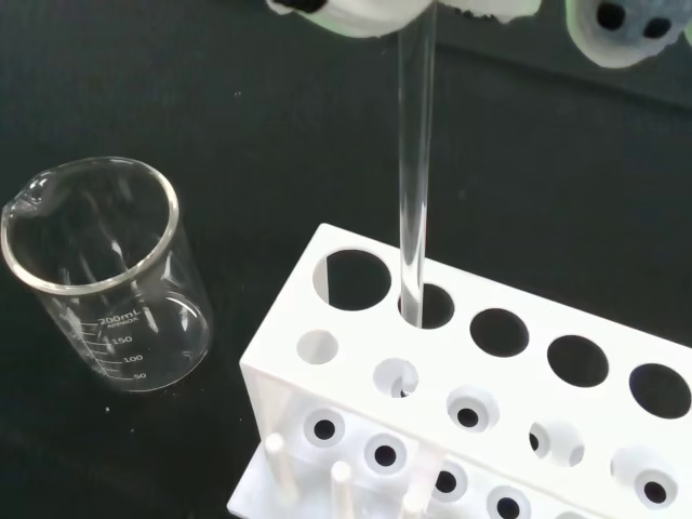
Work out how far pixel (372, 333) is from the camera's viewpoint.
24.4 cm
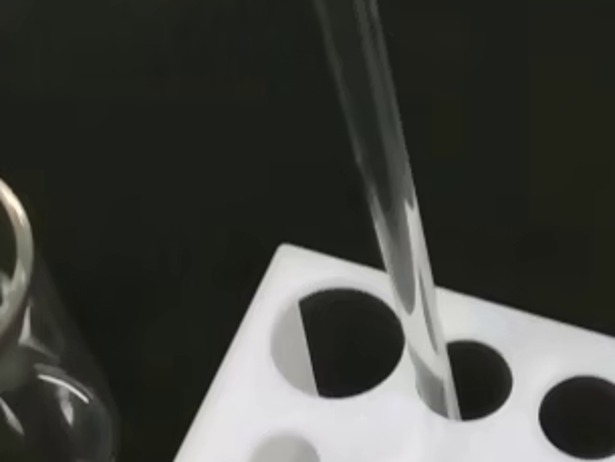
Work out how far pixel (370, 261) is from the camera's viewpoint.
39.9 cm
